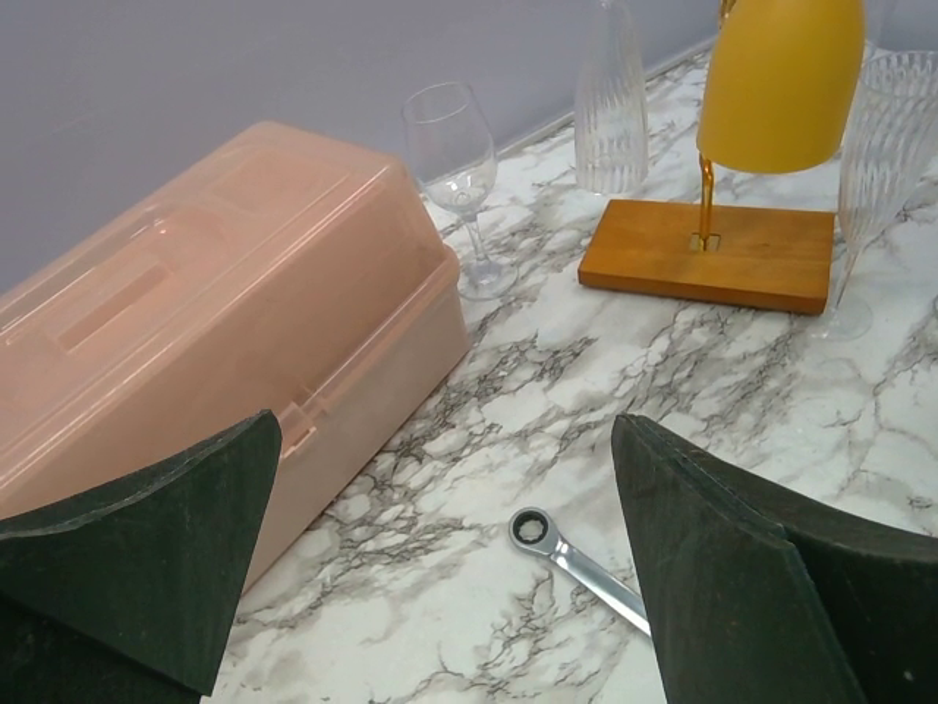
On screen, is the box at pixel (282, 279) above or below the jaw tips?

above

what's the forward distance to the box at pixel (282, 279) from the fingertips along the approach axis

19.0 centimetres

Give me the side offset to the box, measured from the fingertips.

left by 11.4 centimetres

